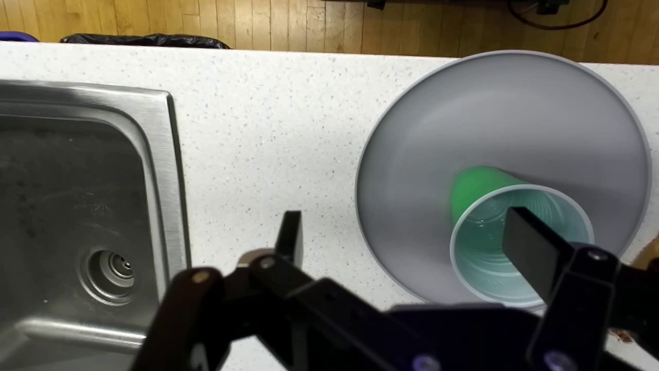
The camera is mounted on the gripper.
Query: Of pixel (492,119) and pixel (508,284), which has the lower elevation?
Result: pixel (492,119)
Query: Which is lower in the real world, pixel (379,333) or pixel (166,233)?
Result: pixel (166,233)
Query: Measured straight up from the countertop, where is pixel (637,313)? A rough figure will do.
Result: 27 cm
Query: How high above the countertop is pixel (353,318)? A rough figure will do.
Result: 30 cm
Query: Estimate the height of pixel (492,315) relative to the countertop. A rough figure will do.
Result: 29 cm
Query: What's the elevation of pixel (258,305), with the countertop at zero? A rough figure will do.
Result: 28 cm
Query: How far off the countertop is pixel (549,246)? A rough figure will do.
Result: 25 cm
